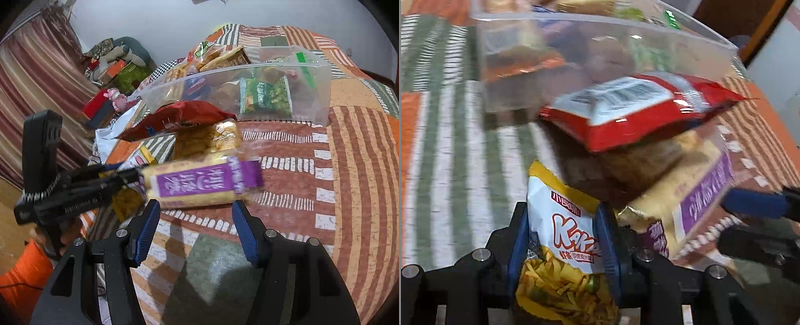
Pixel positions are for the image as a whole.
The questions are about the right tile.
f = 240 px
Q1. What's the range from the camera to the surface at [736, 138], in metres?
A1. About 0.246 metres.

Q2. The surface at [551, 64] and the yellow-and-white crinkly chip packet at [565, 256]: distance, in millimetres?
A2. About 116 millimetres.

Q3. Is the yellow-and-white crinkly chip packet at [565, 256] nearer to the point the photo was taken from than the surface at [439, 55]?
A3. Yes.

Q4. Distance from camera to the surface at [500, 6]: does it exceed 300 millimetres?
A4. No.

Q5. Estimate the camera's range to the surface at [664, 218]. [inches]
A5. About 4.5 inches.

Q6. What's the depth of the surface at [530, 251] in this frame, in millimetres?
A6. About 100 millimetres.

